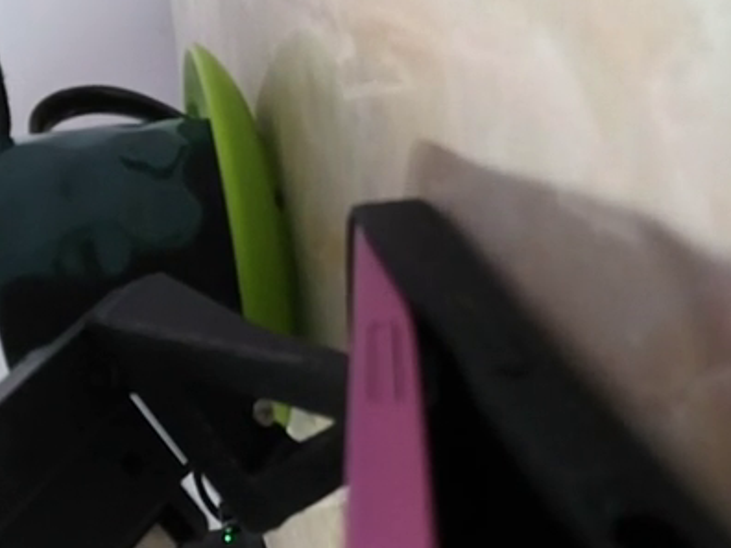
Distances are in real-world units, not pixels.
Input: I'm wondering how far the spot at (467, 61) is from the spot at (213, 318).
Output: 9.3 cm
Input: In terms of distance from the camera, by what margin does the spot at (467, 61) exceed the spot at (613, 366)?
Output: 2.7 cm
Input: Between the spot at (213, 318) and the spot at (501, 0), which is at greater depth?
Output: the spot at (213, 318)
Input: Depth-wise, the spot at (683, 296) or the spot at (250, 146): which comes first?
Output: the spot at (683, 296)
